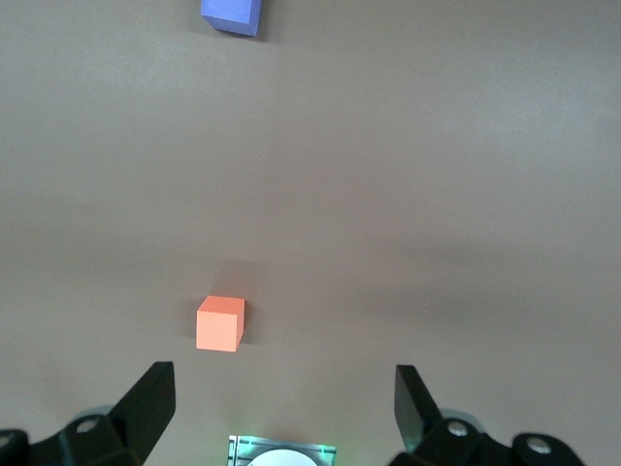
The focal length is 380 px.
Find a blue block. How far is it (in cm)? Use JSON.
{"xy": [227, 15], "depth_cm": 45.0}
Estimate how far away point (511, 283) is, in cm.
60.0
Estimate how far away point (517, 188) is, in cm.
56.3
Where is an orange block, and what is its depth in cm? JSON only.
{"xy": [218, 315], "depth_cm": 55.6}
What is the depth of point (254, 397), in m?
0.657
